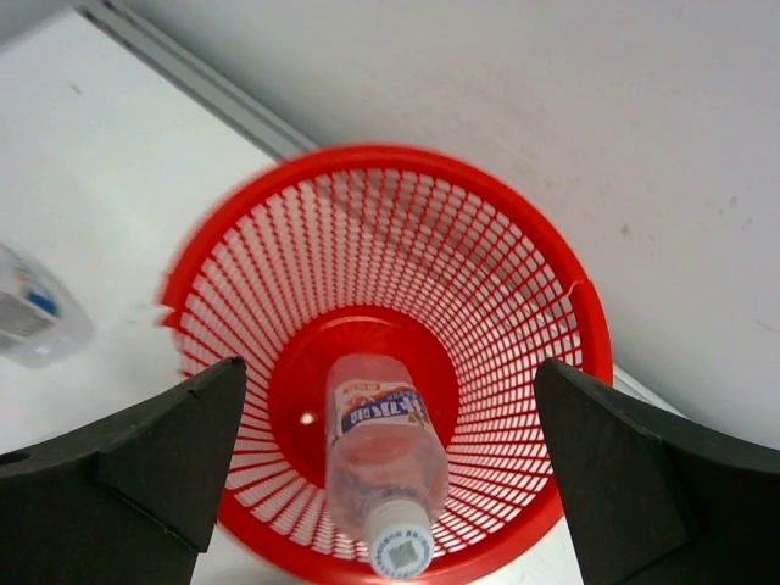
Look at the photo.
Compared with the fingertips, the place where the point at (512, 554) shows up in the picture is lower.
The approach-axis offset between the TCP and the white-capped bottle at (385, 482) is 6 millimetres.
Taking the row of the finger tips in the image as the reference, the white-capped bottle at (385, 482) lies below it.
